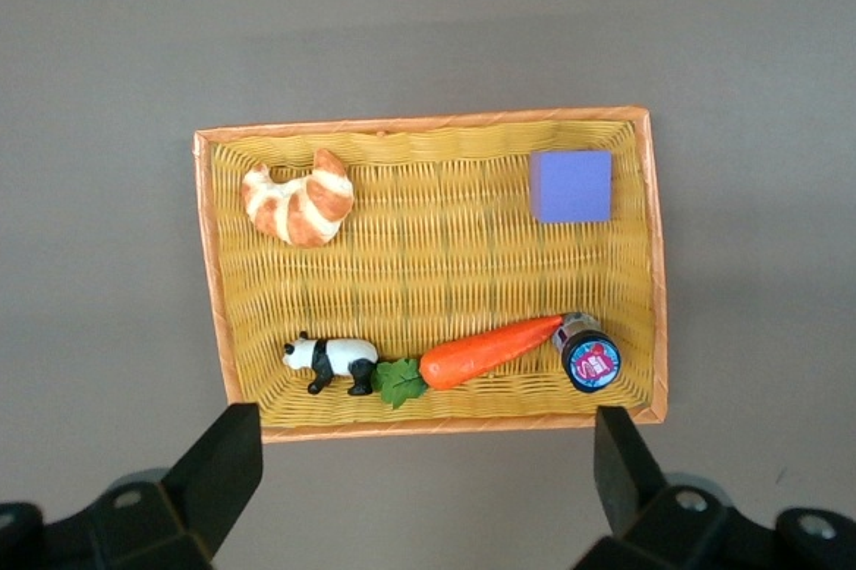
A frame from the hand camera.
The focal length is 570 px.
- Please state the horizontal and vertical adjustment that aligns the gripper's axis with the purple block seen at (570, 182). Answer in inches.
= right 4.0, then up 2.7
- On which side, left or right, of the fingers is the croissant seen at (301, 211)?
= left
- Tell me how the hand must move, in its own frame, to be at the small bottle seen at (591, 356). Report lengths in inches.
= right 4.6, then down 3.0, then forward 12.1
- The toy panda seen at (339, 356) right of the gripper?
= no
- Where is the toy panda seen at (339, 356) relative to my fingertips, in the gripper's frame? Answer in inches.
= left 4.2, then down 3.7, then forward 14.2
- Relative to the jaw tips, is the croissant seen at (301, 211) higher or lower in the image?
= higher
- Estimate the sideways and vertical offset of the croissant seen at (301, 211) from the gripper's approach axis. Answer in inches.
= left 5.3, then up 1.7
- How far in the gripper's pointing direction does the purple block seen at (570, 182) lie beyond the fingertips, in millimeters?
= 329
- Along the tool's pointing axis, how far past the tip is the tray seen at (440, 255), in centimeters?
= 39.2
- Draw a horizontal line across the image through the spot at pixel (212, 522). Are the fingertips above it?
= yes
